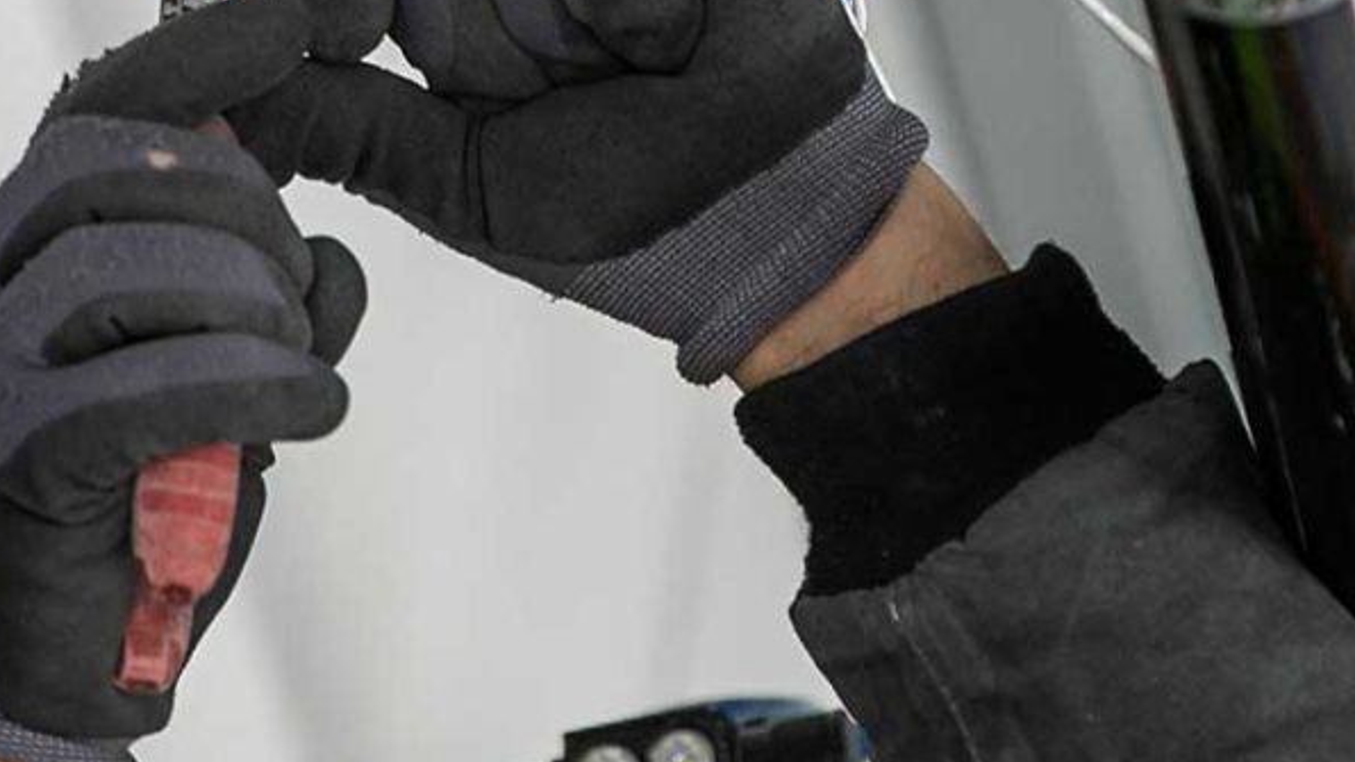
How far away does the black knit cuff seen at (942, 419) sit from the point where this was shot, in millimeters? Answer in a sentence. Measured from the camera, the black knit cuff seen at (942, 419) is 1116 millimeters away.
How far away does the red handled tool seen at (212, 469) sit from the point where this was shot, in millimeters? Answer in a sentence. Measured from the camera, the red handled tool seen at (212, 469) is 990 millimeters away.
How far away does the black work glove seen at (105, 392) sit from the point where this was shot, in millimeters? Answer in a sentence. Measured from the camera, the black work glove seen at (105, 392) is 974 millimeters away.
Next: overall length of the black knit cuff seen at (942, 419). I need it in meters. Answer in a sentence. The real-world length of the black knit cuff seen at (942, 419) comes to approximately 0.085 meters.
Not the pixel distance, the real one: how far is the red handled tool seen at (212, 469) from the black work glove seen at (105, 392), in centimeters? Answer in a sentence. The straight-line distance between the red handled tool seen at (212, 469) and the black work glove seen at (105, 392) is 3.0 centimeters.
